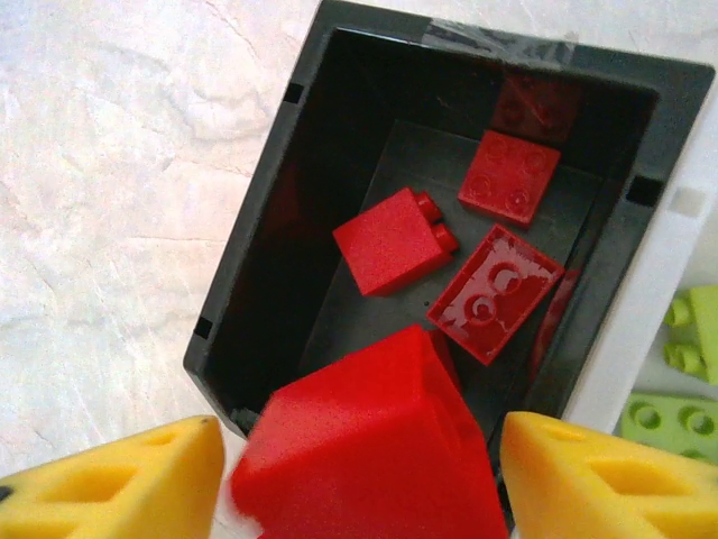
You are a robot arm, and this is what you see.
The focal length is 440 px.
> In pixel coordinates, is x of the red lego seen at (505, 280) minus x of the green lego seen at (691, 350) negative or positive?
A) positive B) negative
B)
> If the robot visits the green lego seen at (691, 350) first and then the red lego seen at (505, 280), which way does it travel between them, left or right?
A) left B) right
A)
